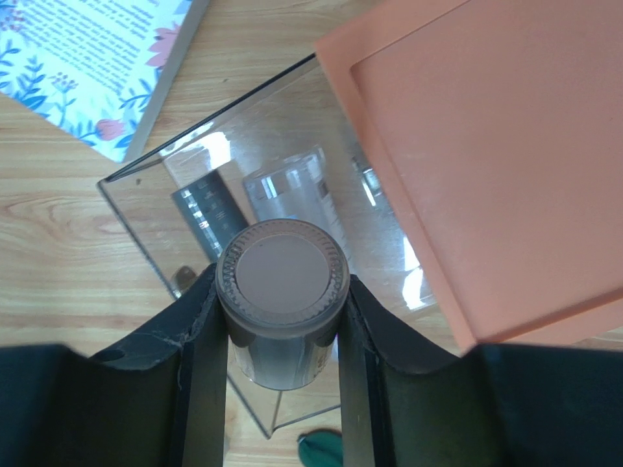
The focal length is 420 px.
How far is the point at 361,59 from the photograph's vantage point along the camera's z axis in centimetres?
15.7

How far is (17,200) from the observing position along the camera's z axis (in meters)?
0.344

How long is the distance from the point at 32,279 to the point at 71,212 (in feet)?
0.270

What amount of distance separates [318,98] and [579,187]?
185 millimetres

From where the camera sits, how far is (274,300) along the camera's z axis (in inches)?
4.36

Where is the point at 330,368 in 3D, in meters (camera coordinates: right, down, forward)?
(0.016, 0.120, 0.374)

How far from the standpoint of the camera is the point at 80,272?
1.186 feet

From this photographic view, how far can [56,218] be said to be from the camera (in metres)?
0.347

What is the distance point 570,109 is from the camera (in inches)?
6.37

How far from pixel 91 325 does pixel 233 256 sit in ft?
1.068

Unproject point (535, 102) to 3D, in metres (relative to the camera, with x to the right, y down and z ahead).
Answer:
(0.085, -0.050, 0.162)

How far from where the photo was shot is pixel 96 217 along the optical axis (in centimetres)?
34.4

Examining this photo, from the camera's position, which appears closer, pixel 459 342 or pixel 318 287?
pixel 318 287

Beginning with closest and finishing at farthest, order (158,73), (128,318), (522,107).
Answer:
(522,107), (158,73), (128,318)

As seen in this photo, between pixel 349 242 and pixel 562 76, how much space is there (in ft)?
0.658

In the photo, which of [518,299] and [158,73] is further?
[158,73]

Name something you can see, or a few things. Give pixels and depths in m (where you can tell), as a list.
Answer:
- dark cap (280,272): 0.117 m
- clear box (135,219)

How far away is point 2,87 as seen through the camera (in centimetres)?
29.1
